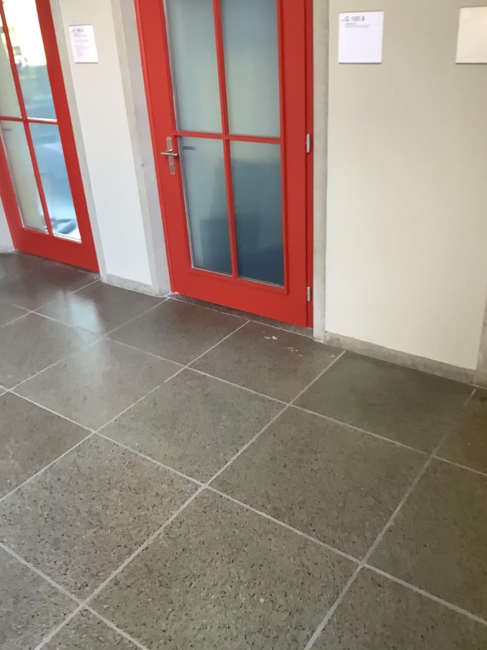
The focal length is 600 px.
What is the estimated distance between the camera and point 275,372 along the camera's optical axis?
10.8 feet

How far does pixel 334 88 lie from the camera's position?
288 cm

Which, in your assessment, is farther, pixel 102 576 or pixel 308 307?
pixel 308 307

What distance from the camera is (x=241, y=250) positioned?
3.81 metres

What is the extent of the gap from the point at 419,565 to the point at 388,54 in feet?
6.93

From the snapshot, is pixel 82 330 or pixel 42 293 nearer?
pixel 82 330

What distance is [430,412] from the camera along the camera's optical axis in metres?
2.91

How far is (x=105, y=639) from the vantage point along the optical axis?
6.46 ft

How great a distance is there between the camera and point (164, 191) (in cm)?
387

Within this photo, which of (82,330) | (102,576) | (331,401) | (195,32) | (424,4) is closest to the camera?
(102,576)

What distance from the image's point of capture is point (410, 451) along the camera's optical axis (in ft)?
8.75

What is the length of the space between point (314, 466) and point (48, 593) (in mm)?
1167

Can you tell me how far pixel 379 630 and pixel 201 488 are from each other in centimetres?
91

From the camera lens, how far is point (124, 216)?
4.13 meters

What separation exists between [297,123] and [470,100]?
891 millimetres

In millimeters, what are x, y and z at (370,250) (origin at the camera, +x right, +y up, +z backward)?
(661, 385, -3140)

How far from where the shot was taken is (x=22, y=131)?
177 inches

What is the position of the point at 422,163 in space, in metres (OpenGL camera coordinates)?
(0.82, 0.74, -2.79)

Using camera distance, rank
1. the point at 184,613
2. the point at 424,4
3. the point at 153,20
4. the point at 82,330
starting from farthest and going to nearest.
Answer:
the point at 82,330, the point at 153,20, the point at 424,4, the point at 184,613

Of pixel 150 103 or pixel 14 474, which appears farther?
pixel 150 103

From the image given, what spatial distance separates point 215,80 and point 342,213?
73.9 inches

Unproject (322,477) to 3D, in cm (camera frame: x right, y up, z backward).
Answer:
(34, -65, -257)

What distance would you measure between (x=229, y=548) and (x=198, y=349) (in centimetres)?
148
